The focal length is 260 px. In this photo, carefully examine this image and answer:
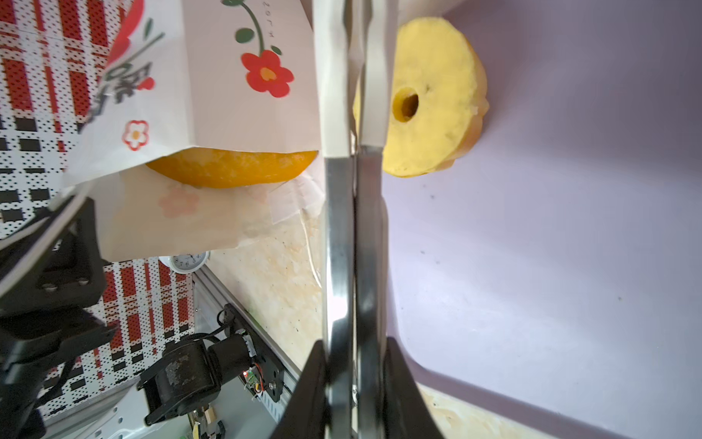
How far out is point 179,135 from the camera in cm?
15.0

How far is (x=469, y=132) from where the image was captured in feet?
0.476

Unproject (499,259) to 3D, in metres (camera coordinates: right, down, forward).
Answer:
(0.104, 0.026, 0.182)

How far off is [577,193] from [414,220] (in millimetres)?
106

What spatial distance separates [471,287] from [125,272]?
702mm

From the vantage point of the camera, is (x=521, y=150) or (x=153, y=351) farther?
(x=153, y=351)

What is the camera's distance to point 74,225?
0.648 ft

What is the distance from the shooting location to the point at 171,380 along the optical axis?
14.19 inches

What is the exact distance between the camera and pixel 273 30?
205 millimetres

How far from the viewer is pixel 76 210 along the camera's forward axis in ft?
0.623

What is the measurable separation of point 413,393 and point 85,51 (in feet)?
2.230

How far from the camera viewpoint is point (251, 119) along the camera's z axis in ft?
0.565

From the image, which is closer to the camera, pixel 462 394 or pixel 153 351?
pixel 462 394

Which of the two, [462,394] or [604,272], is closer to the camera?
[604,272]

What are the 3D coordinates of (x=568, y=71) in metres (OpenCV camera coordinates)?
(0.123, -0.079, 0.143)

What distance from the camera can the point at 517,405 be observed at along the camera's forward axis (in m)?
0.189

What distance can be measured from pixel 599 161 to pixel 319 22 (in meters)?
0.165

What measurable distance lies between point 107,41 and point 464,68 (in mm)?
631

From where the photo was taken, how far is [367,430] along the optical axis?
0.078 m

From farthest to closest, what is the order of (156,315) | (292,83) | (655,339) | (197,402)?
(156,315), (197,402), (292,83), (655,339)

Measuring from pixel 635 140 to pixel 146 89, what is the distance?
0.278 metres

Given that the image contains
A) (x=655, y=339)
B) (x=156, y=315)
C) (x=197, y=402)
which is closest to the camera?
(x=655, y=339)

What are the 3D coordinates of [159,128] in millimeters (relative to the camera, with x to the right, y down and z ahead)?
(-114, -51, 151)
